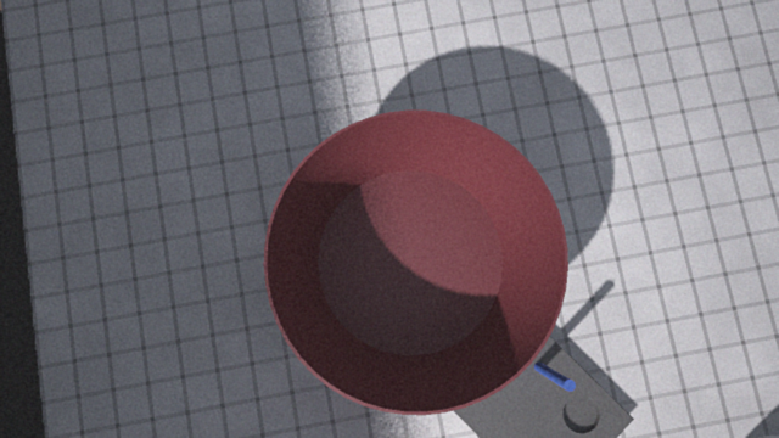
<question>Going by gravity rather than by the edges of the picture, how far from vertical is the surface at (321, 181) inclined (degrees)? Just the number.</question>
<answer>15</answer>
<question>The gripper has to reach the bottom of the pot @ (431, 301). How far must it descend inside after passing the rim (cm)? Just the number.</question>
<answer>6.4</answer>
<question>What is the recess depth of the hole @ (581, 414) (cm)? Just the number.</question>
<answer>0.4</answer>
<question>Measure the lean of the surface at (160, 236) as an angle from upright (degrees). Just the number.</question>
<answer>90</answer>
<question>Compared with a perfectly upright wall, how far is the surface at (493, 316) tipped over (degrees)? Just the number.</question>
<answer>20</answer>
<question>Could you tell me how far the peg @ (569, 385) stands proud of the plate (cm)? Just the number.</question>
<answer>5.1</answer>
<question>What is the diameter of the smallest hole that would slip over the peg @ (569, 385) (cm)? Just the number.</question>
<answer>0.6</answer>
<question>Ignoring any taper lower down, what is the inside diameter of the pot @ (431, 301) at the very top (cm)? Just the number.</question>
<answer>14.7</answer>
